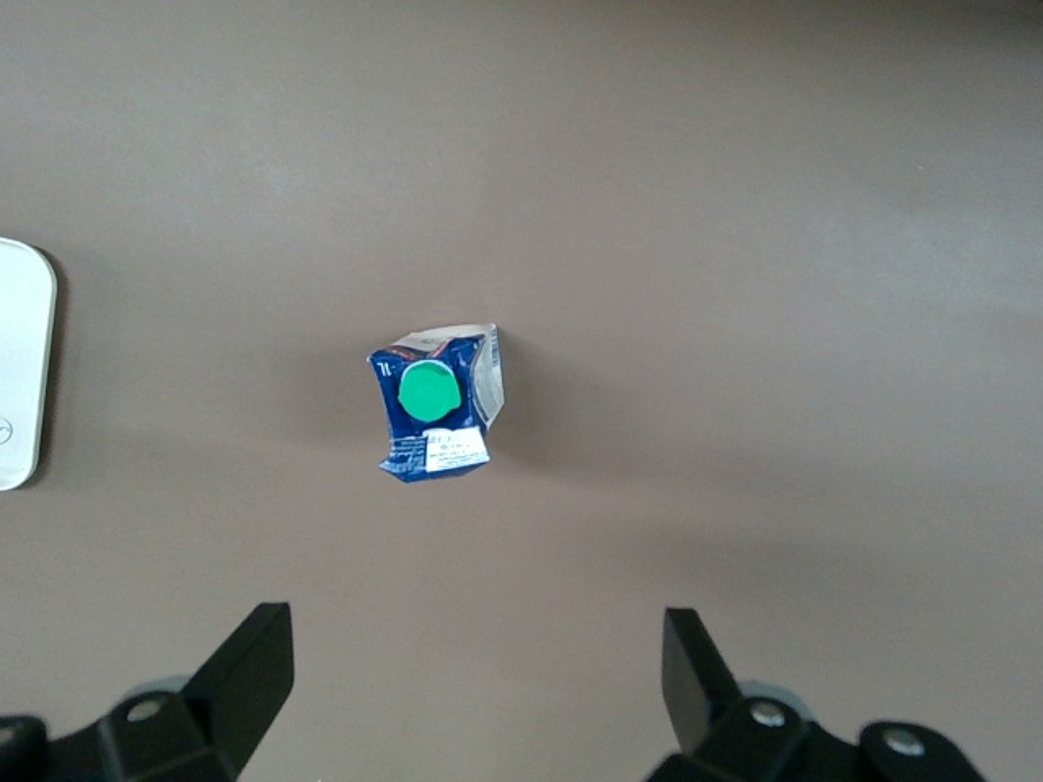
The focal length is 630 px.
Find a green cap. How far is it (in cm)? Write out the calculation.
Pixel: (429, 390)
Edges: (414, 363), (442, 418)
Span in the image = √((442 - 414)² + (418 - 363)²) = 62 px
Actual span ≈ 3.4 cm
Depth = focal length · actual span / span in the image = 630 · 3.4 / 62 = 34.5 cm
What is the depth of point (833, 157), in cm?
51.2
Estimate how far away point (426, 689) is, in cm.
59.7
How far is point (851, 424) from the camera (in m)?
0.549
